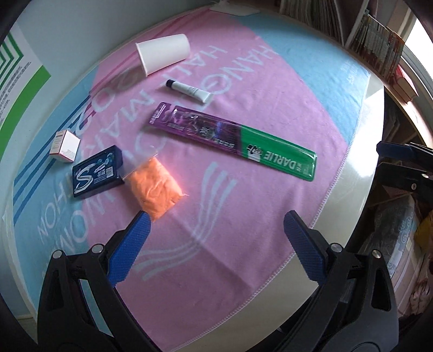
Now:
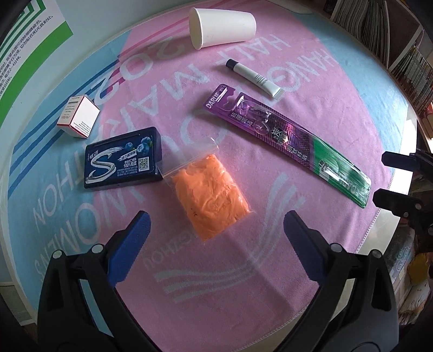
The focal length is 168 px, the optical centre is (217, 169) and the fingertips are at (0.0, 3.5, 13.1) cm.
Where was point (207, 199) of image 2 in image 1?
[150, 189]
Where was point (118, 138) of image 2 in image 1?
[93, 157]
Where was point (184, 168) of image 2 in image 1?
[135, 170]
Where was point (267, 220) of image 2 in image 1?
[203, 201]
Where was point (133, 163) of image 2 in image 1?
[103, 173]
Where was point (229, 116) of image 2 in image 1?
[166, 126]
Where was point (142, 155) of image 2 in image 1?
[108, 166]
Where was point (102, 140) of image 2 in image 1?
[83, 161]
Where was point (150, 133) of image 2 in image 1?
[112, 149]
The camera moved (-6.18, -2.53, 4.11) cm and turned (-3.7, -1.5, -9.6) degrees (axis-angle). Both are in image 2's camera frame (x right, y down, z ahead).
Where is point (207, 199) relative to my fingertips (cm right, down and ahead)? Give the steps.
In image 1: (150, 189)
Lens distortion: too large to triangulate
Depth ≈ 13.1 cm
Right of the camera = (x - centre x) · depth / focal length = (207 - 217) · 13.1 / 168 = -0.8 cm
Down from the camera = (y - centre y) · depth / focal length = (199 - 169) · 13.1 / 168 = 2.3 cm
From the fingertips = (right, down, depth) - fingertips = (-0.8, 2.3, 13.1) - (0.0, 3.5, 13.1) = (-0.8, -1.2, 0.0) cm
Between the fingers? yes
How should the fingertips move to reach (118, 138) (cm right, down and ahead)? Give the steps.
In image 1: (93, 157)
Lens distortion: too large to triangulate
Depth ≈ 14.5 cm
Right of the camera ≈ -9.9 cm
Down from the camera ≈ -3.1 cm
From the fingertips = (right, down, depth) - fingertips = (-9.9, -3.1, 14.5) - (0.0, 3.5, 13.1) = (-9.9, -6.6, 1.4) cm
Between the fingers? no
